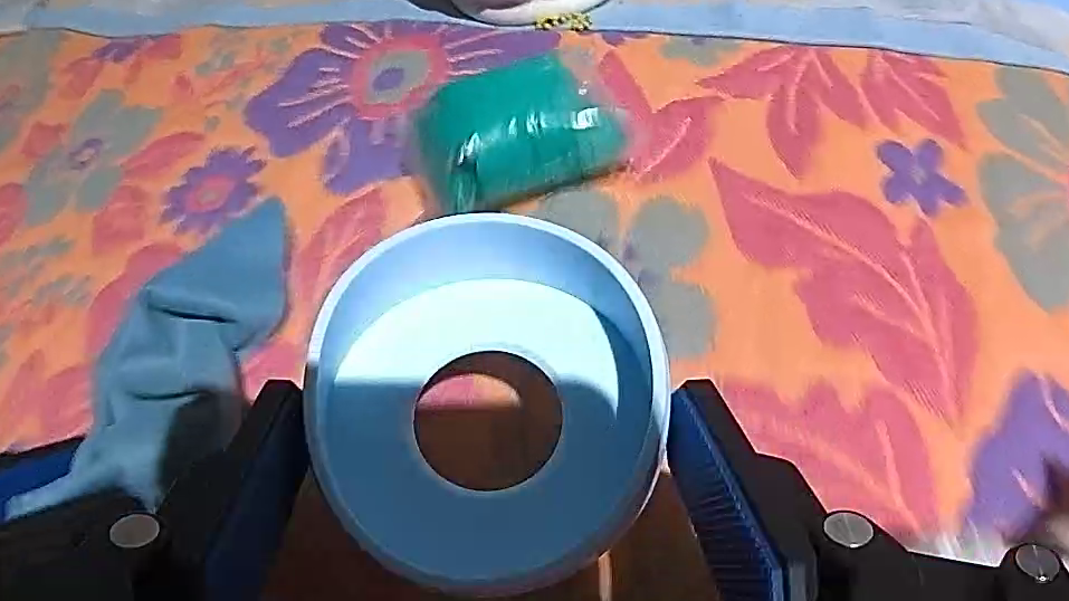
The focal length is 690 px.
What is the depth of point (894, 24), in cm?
21.7
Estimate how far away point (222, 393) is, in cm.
16.4
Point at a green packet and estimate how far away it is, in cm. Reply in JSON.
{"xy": [514, 132], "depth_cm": 18.0}
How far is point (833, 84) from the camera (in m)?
0.200
